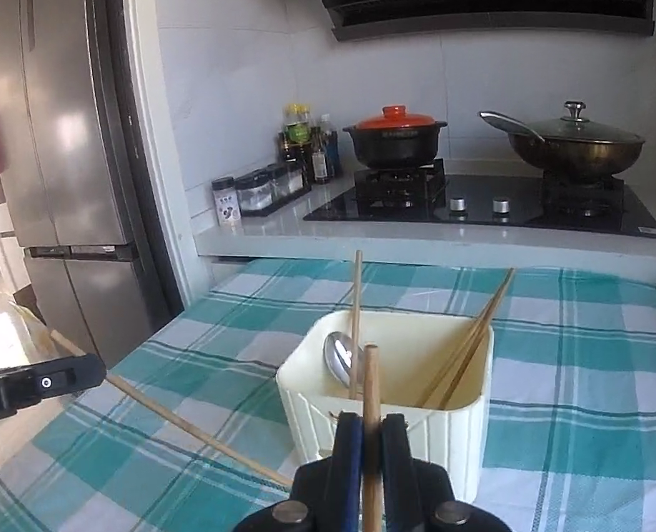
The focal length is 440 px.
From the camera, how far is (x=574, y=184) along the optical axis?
2.674 feet

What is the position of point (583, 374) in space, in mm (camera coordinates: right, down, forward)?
(300, 124, 444)

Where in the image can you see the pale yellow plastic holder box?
(386, 385)

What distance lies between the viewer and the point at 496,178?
3.712 feet

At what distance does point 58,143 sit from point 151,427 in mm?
966

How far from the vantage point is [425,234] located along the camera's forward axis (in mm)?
793

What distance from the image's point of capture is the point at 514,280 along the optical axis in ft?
2.229

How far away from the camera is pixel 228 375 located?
56.3cm

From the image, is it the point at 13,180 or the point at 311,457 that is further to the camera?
the point at 13,180

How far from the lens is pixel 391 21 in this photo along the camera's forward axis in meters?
1.068

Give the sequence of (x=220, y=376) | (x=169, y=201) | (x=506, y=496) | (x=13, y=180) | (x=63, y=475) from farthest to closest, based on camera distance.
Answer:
(x=13, y=180), (x=169, y=201), (x=220, y=376), (x=63, y=475), (x=506, y=496)

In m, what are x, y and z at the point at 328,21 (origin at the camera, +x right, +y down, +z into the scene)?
(-0.015, -0.775, 1.233)

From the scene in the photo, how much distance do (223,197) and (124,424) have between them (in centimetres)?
62.4

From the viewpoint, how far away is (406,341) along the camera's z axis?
1.327 ft

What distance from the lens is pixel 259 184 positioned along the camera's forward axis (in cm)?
106.1

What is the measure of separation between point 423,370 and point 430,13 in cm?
101.9

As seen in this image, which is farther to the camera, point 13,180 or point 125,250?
point 13,180

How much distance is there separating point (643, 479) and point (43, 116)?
1.506 metres
